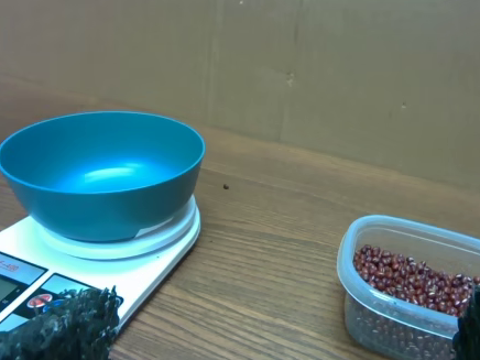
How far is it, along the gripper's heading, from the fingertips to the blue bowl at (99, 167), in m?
0.283
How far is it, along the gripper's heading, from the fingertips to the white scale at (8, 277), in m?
0.148
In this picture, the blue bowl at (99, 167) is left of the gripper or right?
left
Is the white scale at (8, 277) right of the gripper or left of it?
left
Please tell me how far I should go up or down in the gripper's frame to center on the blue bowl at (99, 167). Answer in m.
down by 0.079
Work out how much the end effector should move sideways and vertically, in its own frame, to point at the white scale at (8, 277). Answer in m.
left by 0.226, down by 0.117
